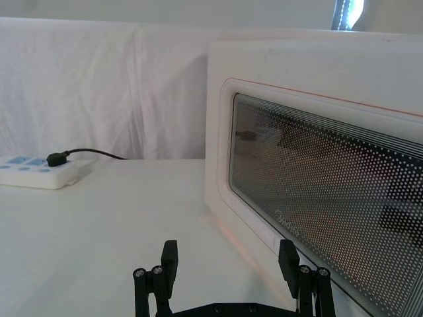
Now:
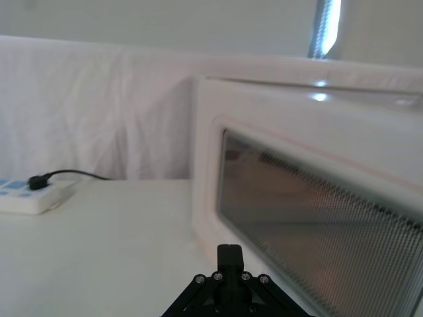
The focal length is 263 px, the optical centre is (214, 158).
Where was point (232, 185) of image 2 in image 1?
[243, 152]
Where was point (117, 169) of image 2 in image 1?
[135, 149]
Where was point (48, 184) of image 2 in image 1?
[67, 161]
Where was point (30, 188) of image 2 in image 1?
[49, 165]
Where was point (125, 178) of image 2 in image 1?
[142, 158]
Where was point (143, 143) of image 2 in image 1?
[158, 123]
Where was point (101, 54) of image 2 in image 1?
[115, 32]
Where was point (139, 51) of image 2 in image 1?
[153, 28]
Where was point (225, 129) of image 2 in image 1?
[236, 93]
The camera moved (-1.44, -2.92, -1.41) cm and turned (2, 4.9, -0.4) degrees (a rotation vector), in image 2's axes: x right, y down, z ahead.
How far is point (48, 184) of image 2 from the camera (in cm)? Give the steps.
Same point in image 1: (67, 161)
Lens distortion: small
Corrected for the turn = (67, 161) rotated by (-2, -4.9, 0.4) degrees = (36, 169)
Disparity in y = 169 - 184 = -15 px
Pixels from centre = 169 - 158 = 11 px
Depth = (focal length × move down - pixels from centre × move ahead) / disparity = (263 × (-2.92) - 11 × (-1.41)) / (-15) = (-767.96 - (-15.51)) / (-15) = -752.45 / (-15) = 50.2 cm
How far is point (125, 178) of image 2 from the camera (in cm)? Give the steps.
Same point in image 1: (142, 158)
Lens distortion: small
Corrected for the turn = (142, 158) rotated by (-2, -4.9, 0.4) degrees = (117, 167)
Disparity in y = 167 - 178 = -11 px
Pixels from centre = 167 - 158 = 9 px
Depth = (focal length × move down - pixels from centre × move ahead) / disparity = (263 × (-2.92) - 9 × (-1.41)) / (-11) = (-767.96 - (-12.69)) / (-11) = -755.27 / (-11) = 68.7 cm
